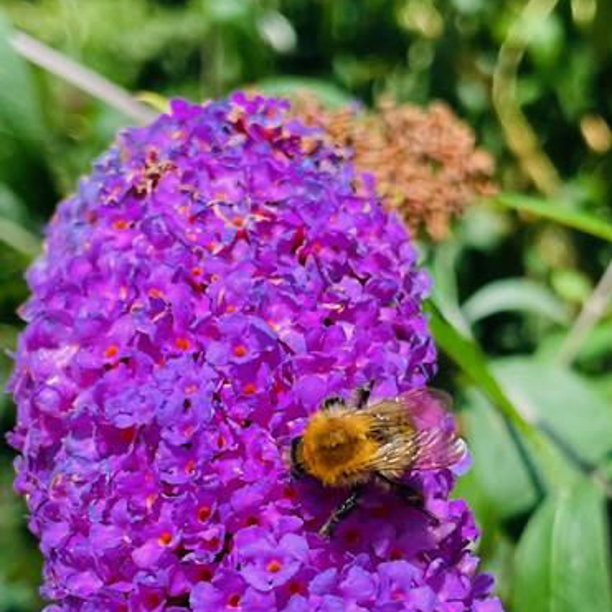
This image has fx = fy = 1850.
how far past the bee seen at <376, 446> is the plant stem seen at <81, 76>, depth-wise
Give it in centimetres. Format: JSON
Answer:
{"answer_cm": 4.4}
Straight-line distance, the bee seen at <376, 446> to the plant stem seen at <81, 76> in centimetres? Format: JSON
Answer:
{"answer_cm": 7.7}
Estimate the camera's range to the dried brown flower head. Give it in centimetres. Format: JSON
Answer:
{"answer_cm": 25.2}
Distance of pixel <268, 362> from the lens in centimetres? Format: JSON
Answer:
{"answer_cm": 19.9}
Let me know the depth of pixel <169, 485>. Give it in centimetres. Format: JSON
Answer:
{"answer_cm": 19.6}
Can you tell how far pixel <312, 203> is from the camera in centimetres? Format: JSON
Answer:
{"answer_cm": 21.2}
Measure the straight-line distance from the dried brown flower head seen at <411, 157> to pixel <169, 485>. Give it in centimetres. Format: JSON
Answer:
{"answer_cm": 7.6}
